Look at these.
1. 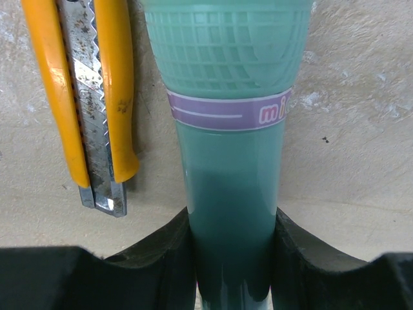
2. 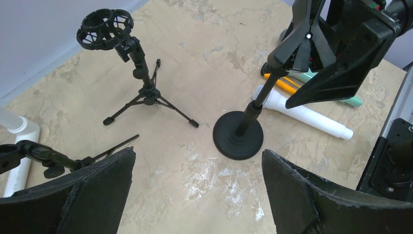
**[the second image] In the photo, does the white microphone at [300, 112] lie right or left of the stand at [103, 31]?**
Right.

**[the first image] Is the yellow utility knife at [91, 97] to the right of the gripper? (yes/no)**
No.

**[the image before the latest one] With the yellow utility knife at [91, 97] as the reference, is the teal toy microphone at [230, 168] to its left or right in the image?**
Right.

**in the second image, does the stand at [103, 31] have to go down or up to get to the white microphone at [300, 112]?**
Down.

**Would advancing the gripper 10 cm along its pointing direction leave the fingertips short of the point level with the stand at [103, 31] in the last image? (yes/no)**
Yes.

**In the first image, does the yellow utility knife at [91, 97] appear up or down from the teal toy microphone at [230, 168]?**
Up.

